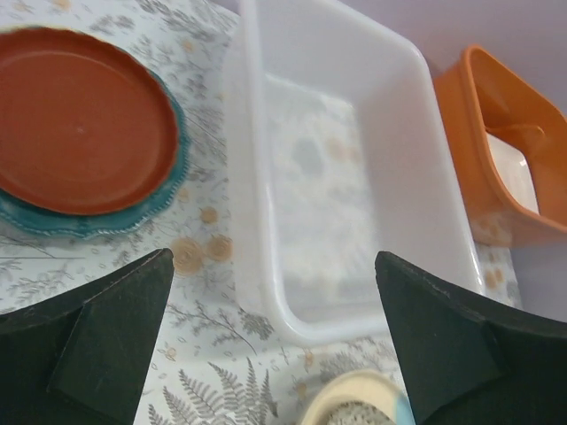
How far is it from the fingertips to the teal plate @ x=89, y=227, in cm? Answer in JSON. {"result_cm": 21}
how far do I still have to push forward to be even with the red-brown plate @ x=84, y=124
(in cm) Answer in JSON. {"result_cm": 19}
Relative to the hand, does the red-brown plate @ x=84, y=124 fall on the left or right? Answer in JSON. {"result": "left"}
